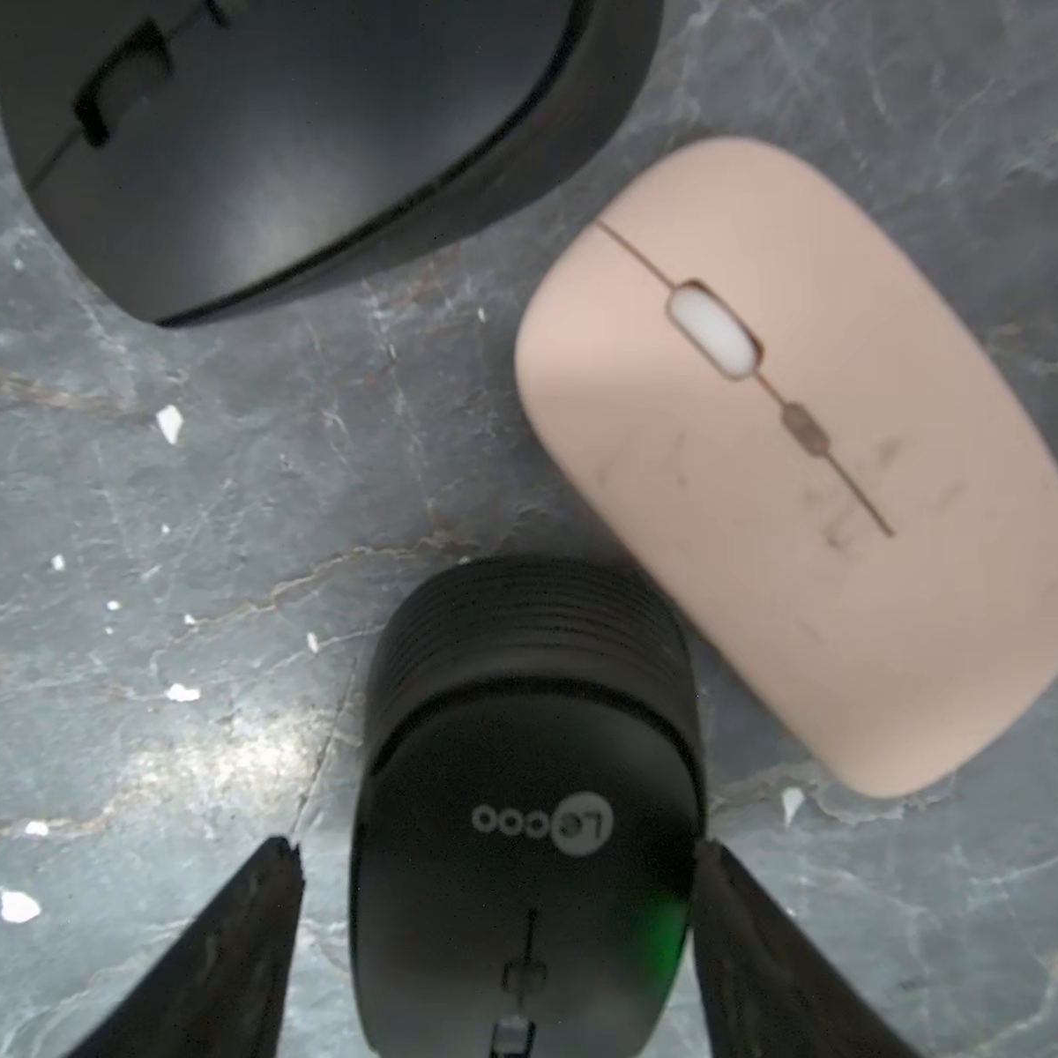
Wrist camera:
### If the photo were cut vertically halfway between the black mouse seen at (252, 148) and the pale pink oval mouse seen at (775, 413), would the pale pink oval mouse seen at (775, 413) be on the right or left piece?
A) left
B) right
B

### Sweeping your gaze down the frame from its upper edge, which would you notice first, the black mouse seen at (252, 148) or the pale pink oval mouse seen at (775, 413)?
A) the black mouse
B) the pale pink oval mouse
A

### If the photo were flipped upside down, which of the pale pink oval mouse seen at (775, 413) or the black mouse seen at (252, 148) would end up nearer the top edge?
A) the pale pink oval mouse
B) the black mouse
A

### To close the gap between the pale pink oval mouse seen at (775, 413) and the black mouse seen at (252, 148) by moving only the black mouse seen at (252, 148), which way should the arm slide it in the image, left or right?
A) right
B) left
A

